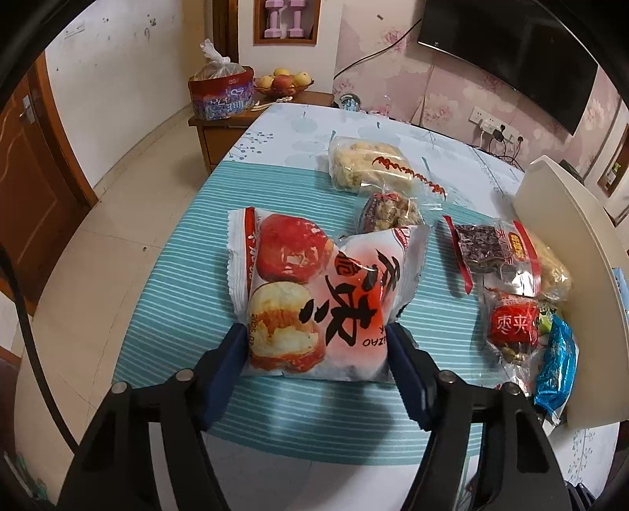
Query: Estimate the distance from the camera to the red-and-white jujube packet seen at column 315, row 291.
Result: Maybe 10 cm.
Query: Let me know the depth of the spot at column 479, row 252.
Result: 16 cm or so.
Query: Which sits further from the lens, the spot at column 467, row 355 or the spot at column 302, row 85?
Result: I think the spot at column 302, row 85.
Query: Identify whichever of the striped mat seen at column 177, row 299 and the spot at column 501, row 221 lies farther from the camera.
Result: The spot at column 501, row 221, it's more distant.
